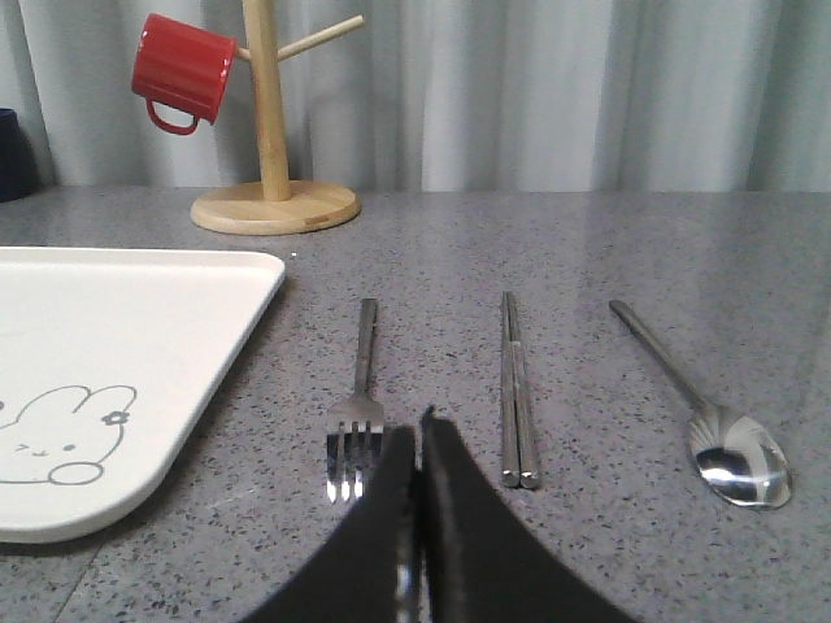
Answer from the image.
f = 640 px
How much lateral travel brings the tool tip in line with the fork handle @ (368, 304)? left: 3.2 cm
How far does the camera sit from the fork handle @ (368, 304)? ~39.9 cm
Which is closer to the end-of-arm tool, the spoon @ (736, 457) or the white plate @ (122, 340)? the spoon
